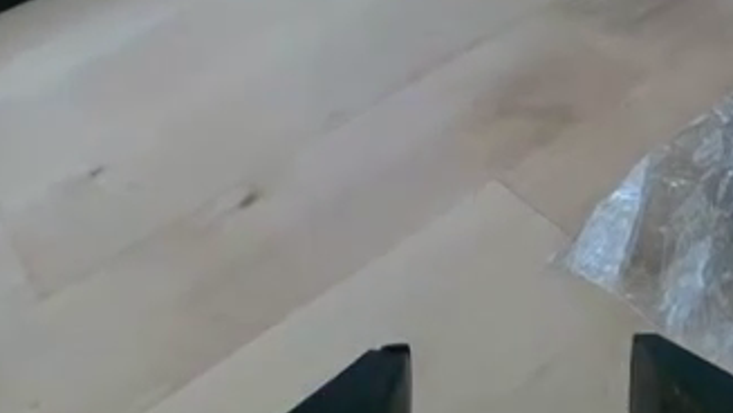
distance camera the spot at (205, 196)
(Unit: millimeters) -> about 195 millimeters
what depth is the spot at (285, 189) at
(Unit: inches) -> about 7.5 inches
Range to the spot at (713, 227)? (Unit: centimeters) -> about 15.1 centimeters
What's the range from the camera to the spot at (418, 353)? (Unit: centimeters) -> about 14.7 centimeters
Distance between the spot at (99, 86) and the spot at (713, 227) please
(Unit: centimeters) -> about 18.9 centimeters
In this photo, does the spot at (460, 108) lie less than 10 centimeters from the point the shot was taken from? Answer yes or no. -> no
